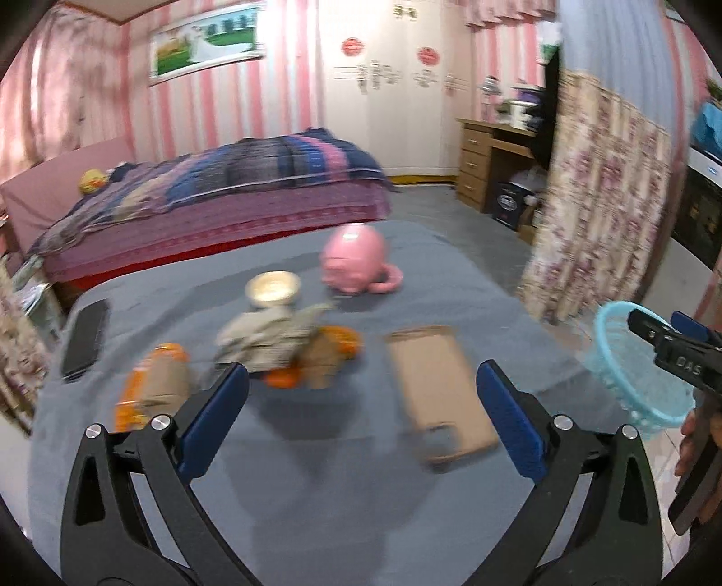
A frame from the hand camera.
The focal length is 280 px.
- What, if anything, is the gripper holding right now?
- Nothing
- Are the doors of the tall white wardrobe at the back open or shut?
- Shut
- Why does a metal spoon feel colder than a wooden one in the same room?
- Metal conducts heat away from your hand faster than wood does.
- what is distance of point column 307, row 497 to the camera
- 16.0 centimetres
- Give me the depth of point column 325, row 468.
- 18.1 centimetres
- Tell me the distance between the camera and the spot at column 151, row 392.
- 18.3 centimetres
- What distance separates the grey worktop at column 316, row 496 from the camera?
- 16.1 centimetres
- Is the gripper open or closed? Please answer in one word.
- Open
